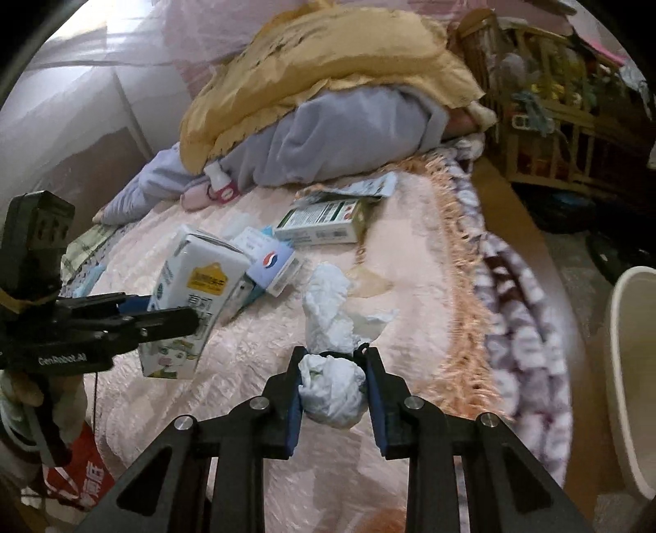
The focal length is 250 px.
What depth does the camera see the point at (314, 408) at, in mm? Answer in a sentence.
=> The point at (314, 408) sits 87 mm from the camera.
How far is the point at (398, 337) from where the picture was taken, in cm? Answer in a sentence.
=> Looking through the camera, the point at (398, 337) is about 17.0 cm away.
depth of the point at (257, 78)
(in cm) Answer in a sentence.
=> The estimated depth of the point at (257, 78) from the camera is 32.6 cm.
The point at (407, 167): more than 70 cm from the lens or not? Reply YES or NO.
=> NO
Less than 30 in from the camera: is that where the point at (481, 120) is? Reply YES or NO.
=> YES
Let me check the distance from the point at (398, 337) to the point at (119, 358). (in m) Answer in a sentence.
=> A string stretched from the point at (398, 337) to the point at (119, 358) would measure 0.384 m.
